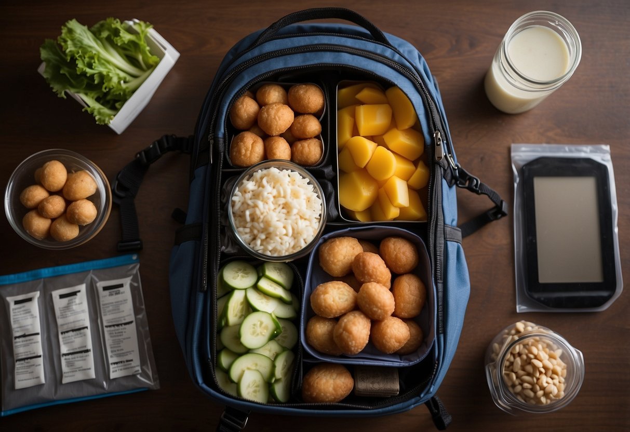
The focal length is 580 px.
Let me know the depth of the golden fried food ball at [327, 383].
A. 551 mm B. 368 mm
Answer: A.
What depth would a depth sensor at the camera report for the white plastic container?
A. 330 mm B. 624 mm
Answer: B.
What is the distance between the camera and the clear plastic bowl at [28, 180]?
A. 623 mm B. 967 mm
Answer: A.
